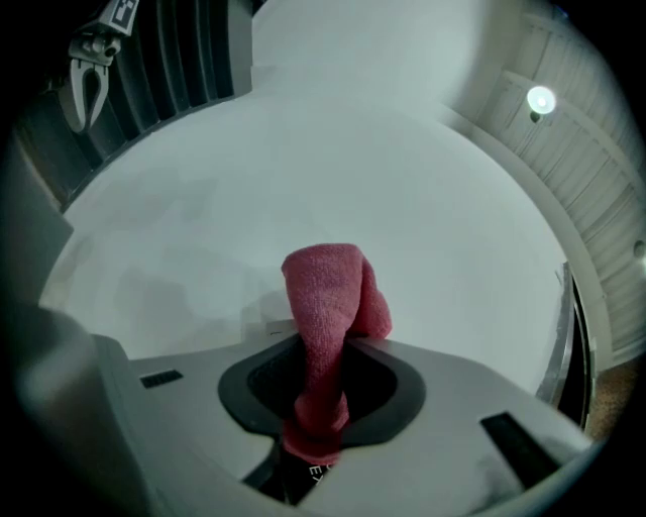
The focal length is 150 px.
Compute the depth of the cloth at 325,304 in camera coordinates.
The camera is 8.9 cm from the cloth at 325,304.
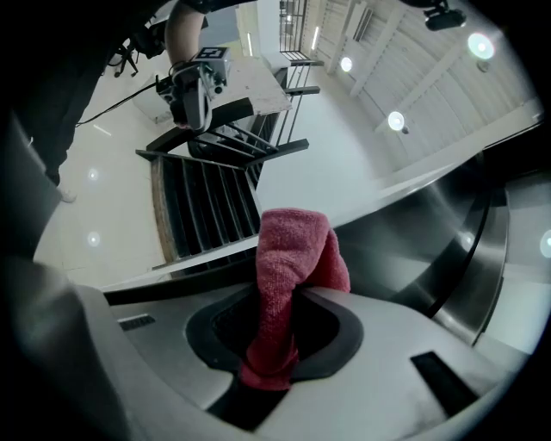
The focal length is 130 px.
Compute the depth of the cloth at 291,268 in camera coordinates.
The camera is 9.2 cm from the cloth at 291,268.
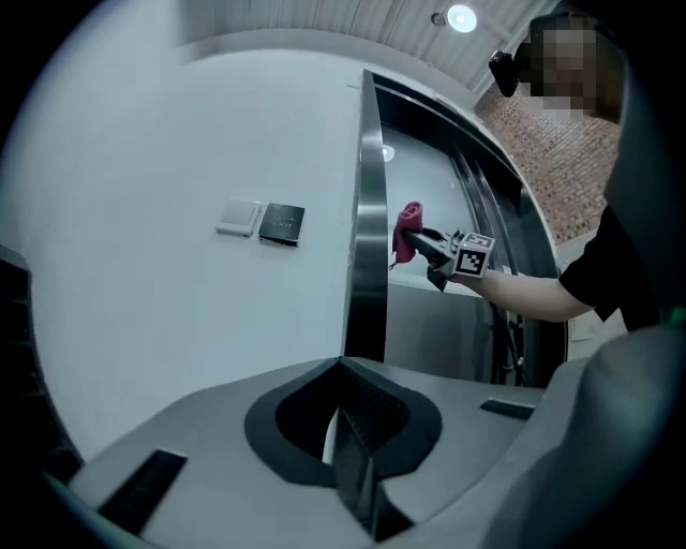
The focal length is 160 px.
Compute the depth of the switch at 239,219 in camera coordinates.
The camera is 30.1 cm from the switch at 239,219.
